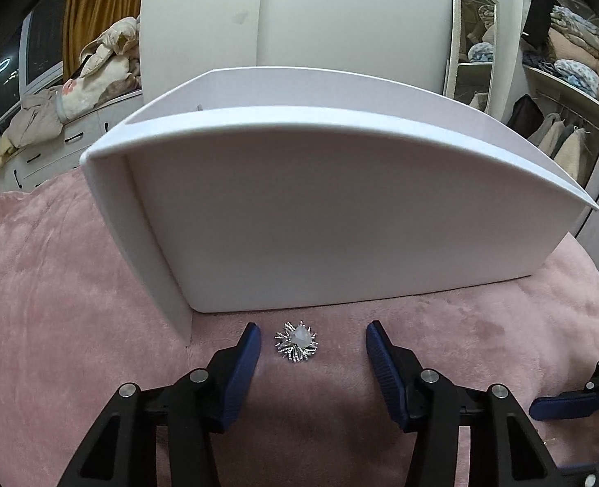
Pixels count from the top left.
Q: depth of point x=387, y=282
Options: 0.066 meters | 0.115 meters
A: 0.115 meters
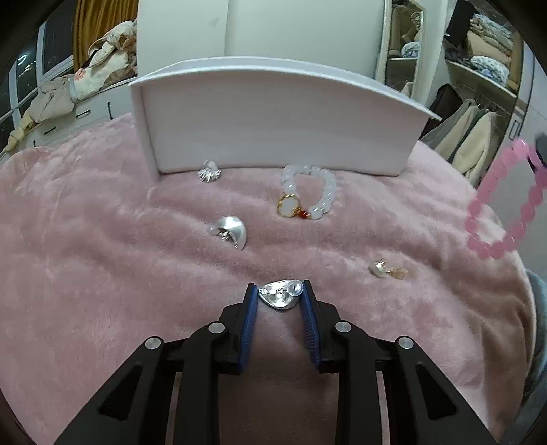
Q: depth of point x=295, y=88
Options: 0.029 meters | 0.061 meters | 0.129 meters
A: 0.129 meters
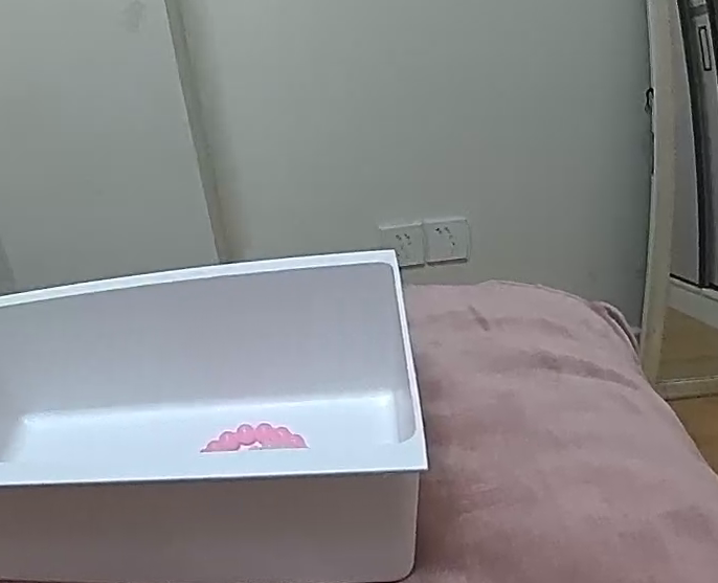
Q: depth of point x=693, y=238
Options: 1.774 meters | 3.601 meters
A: 1.774 meters
